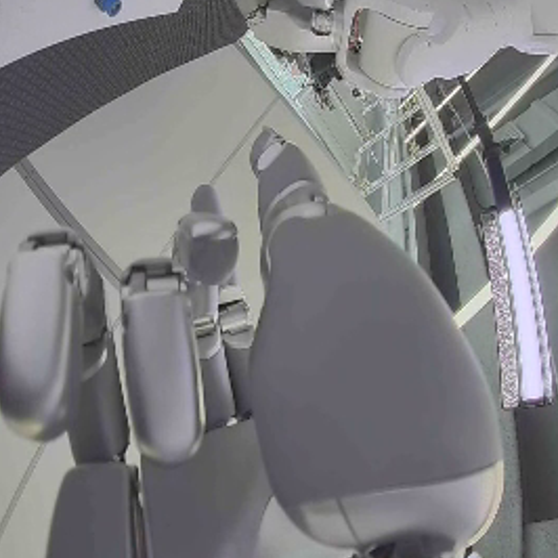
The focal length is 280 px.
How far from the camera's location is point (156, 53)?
38.8 centimetres

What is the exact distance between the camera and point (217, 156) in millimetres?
1153

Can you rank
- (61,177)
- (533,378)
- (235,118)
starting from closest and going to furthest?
(533,378) → (61,177) → (235,118)

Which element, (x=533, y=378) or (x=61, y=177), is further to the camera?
(x=61, y=177)

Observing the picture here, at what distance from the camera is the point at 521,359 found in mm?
455

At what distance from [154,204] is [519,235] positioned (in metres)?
1.09

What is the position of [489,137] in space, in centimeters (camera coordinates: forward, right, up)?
(58.1, 55.5, 28.8)

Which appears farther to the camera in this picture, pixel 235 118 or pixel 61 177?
pixel 235 118

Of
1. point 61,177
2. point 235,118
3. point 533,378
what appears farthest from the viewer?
point 235,118

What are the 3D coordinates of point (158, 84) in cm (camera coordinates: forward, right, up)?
(92.4, -46.7, 58.4)

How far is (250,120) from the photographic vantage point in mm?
1287

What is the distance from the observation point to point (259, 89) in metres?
1.31

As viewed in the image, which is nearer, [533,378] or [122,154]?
[533,378]

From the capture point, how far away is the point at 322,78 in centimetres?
186.7

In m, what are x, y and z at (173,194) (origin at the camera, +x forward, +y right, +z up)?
(0.994, -0.396, 0.248)

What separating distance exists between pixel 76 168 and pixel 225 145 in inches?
25.46

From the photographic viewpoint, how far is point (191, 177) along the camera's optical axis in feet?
3.47

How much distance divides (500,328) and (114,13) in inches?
30.14

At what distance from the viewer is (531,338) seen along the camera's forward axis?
0.45 meters

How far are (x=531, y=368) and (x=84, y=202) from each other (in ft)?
3.92

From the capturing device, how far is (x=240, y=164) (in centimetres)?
123.8

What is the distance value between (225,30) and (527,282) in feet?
2.71

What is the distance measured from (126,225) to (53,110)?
62.6cm
